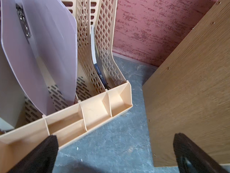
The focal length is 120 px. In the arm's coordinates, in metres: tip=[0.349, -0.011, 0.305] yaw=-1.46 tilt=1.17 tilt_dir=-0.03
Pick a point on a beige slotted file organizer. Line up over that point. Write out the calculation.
Beige slotted file organizer: at (86, 109)
Where the gripper would land: (81, 165)
Offset right in the picture ≈ -0.008 m (measured in the arm's xy plane; from this camera angle, the point appears right of the landing spot)
Offset up in the picture ≈ 0.124 m
Picture right, in the arm's axes = (cos(yaw), sin(yaw)) = (cos(-1.46), sin(-1.46)) = (0.111, -0.994)
Picture up, in the arm's axes = (-sin(yaw), cos(yaw)) = (0.994, 0.111)
Move = offset right × picture right + offset up × picture up = -0.008 × (0.111, -0.994) + 0.124 × (0.994, 0.111) = (0.122, 0.022) m
Target = tip + move = (0.349, -0.011) + (0.122, 0.022) = (0.471, 0.011) m
Length of the move = √(0.122² + 0.022²) = 0.124 m
Lined up before moving (within 0.02 m)? 0.124 ≥ 0.02, so no
